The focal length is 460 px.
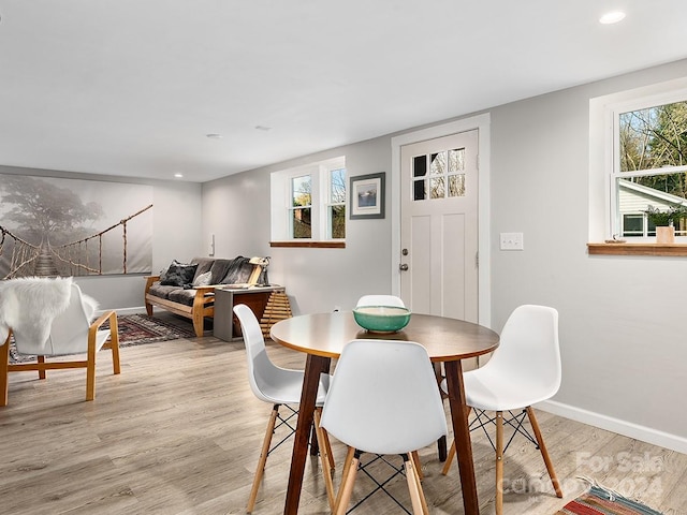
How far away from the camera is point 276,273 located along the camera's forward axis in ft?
19.6

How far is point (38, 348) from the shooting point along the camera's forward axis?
3299mm

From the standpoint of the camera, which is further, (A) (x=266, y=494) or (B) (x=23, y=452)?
(B) (x=23, y=452)

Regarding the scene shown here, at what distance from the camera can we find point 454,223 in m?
3.76

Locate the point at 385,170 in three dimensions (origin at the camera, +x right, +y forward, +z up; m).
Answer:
(0.40, 4.35, 0.83)

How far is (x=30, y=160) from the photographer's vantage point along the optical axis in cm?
571

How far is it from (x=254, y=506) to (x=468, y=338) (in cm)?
118

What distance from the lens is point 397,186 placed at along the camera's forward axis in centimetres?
423

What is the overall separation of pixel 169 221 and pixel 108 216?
904 millimetres

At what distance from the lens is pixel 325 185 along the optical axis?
5.41 m

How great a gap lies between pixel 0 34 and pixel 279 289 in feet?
12.5

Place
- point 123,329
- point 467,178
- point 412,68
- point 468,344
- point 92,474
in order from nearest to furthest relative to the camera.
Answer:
1. point 468,344
2. point 92,474
3. point 412,68
4. point 467,178
5. point 123,329

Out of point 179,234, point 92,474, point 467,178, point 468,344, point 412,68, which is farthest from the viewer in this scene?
point 179,234

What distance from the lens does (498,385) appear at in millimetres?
2168

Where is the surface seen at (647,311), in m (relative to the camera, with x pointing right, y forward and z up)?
(1.79, 2.68, -0.32)

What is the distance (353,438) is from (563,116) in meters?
2.61

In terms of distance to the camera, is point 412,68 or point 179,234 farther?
point 179,234

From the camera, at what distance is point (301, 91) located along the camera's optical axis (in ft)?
10.3

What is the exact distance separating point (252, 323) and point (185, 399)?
155 centimetres

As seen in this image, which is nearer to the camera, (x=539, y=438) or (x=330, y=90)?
(x=539, y=438)

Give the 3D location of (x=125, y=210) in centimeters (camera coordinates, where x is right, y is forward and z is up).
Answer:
(-336, 702, 72)

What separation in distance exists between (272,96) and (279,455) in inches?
93.0

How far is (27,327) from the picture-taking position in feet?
10.7
